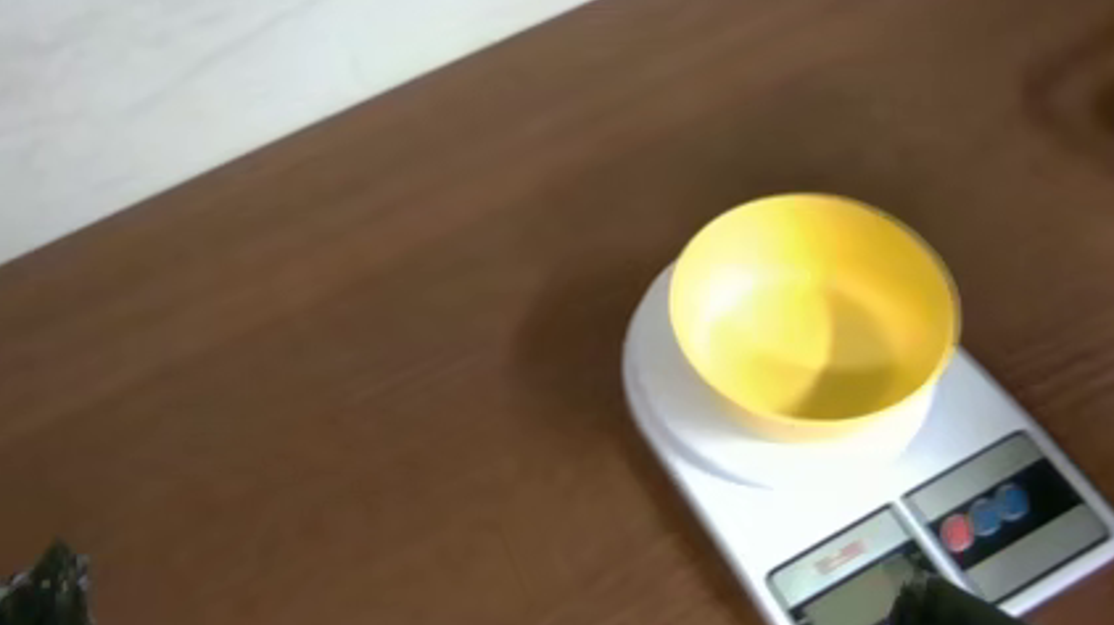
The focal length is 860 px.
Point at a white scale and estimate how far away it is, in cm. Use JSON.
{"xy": [964, 505], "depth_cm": 37.6}
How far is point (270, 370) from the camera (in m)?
0.503
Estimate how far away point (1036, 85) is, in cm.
53.2
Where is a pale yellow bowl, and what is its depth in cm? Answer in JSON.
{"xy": [811, 294], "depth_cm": 42.3}
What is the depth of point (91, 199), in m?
0.582
